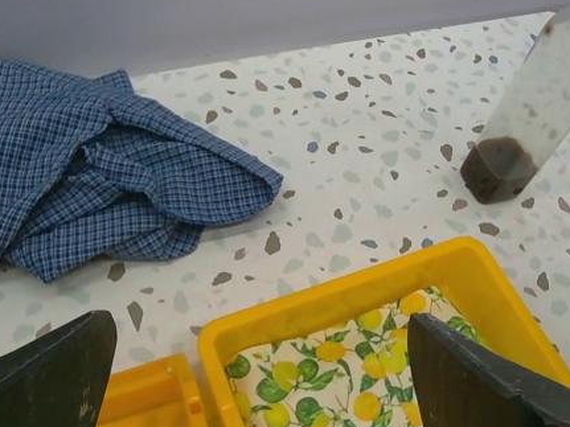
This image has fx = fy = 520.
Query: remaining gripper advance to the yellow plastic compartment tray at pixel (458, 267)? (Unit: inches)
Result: 7.5in
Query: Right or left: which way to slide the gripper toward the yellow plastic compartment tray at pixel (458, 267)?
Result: right
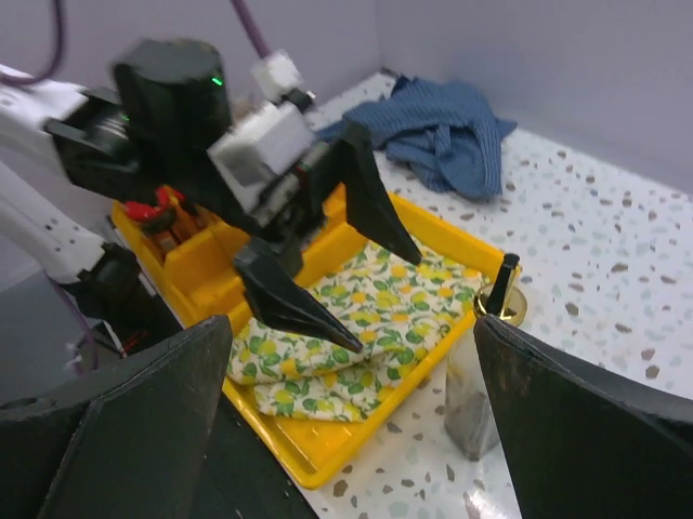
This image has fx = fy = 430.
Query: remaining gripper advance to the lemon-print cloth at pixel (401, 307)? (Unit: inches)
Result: 9.3in
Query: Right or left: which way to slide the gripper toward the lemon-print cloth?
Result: right
